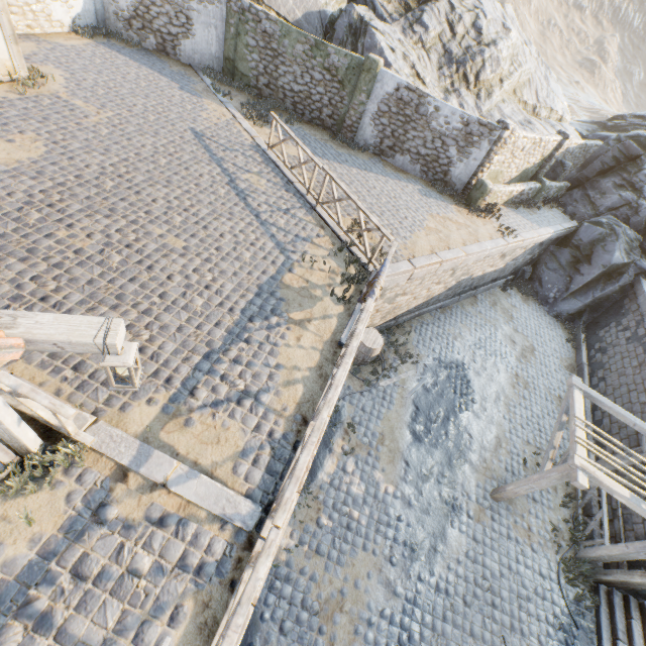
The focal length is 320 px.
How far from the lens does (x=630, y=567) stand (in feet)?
27.9

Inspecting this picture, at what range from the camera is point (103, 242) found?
7047 millimetres

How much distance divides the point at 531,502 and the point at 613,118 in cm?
3130

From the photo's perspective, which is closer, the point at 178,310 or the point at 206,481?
the point at 206,481

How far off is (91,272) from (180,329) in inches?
86.9

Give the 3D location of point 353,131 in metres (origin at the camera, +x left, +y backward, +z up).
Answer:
(-1.41, -14.76, 8.74)

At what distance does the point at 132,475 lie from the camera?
181 inches

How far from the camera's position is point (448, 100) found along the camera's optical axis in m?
16.9

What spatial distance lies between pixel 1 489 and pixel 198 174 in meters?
8.78

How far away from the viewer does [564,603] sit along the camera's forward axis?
8.46m

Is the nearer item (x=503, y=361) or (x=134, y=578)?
(x=134, y=578)

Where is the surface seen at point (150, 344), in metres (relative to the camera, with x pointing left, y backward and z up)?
(3.15, -5.91, -0.40)

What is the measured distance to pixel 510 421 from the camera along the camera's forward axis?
1183 centimetres

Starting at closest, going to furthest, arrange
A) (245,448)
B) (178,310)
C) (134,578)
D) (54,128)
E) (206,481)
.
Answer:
(134,578) → (206,481) → (245,448) → (178,310) → (54,128)

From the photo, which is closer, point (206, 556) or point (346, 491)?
point (206, 556)

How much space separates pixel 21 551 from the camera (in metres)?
3.80

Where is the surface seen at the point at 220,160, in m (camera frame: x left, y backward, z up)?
(3.38, -10.67, 5.35)

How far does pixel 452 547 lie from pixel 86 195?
12.8m

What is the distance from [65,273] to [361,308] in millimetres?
6203

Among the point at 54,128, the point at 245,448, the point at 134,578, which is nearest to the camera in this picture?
the point at 134,578

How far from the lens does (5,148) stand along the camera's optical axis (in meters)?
7.95

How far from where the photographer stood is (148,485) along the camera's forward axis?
4578 mm

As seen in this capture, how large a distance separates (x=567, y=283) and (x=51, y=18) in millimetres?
26065
